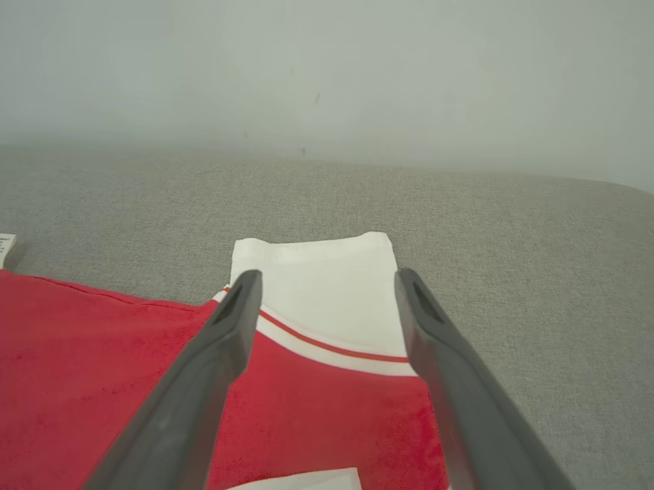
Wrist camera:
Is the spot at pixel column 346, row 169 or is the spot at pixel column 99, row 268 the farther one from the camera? the spot at pixel column 346, row 169
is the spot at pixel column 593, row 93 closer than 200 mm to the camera no
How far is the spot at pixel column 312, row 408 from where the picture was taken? 208 mm
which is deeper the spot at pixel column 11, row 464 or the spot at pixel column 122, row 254 the spot at pixel column 122, row 254
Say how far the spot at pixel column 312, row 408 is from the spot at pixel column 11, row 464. 185 mm
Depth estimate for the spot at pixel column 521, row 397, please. 214 mm
